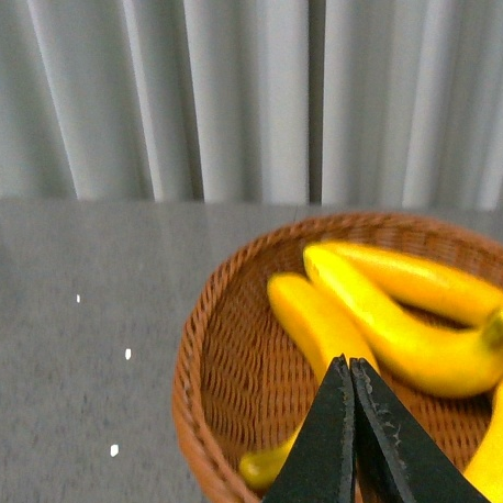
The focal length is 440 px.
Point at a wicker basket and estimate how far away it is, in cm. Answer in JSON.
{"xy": [245, 387], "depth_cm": 29.2}
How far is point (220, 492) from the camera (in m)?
0.173
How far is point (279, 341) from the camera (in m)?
0.348
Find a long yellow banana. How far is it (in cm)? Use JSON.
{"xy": [415, 280], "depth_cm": 35.6}
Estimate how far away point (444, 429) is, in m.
0.274
